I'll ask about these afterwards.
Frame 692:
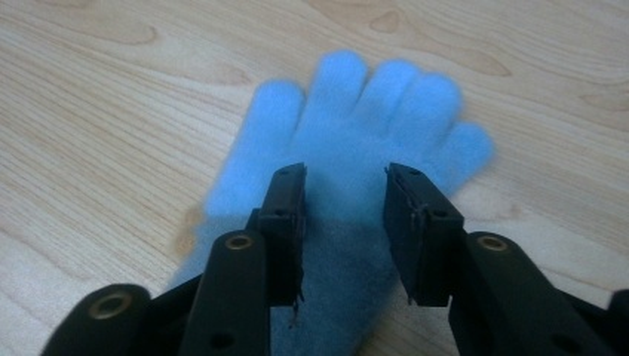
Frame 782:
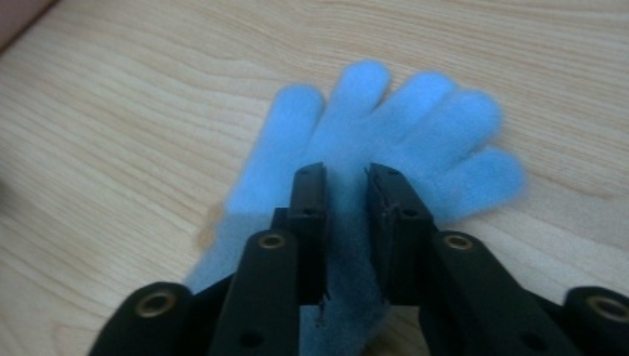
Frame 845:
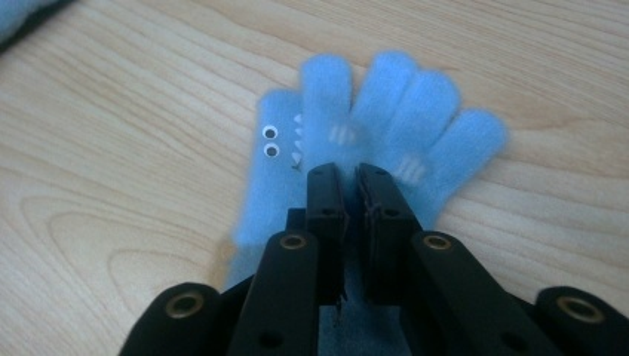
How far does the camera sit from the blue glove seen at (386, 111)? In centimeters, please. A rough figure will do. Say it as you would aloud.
Eleven centimetres.

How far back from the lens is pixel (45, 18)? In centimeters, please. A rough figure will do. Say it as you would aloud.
Sixteen centimetres.

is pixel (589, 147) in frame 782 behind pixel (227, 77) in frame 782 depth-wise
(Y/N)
N.

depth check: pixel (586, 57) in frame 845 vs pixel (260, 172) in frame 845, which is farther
Pixel (586, 57) in frame 845.

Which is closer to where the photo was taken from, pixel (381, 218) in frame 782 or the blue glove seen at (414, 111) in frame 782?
Pixel (381, 218) in frame 782.

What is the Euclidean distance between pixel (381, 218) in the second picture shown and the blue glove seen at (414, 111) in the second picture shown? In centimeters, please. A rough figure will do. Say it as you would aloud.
Five centimetres.

